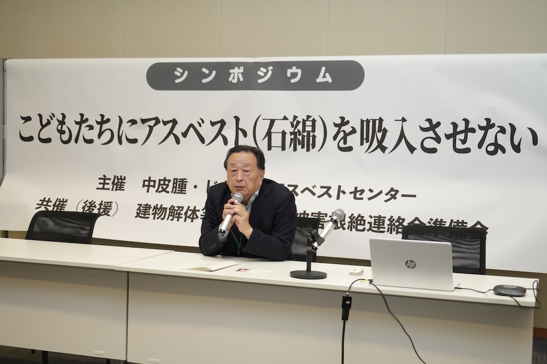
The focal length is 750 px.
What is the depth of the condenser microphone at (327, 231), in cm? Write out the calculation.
Opposite edges: (343, 210), (311, 247)
Physical span across the view ≈ 21.8 cm
Apparent span = √((343 - 311)² + (247 - 210)²) = 49 px
Depth = focal length · physical span / apparent span = 750 · 21.8 / 49 = 333.7 cm
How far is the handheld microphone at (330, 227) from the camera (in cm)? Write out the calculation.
Opposite edges: (343, 210), (311, 247)
Physical span across the view ≈ 21.6 cm
Apparent span = √((343 - 311)² + (247 - 210)²) = 49 px
Depth = focal length · physical span / apparent span = 750 · 21.6 / 49 = 330.6 cm
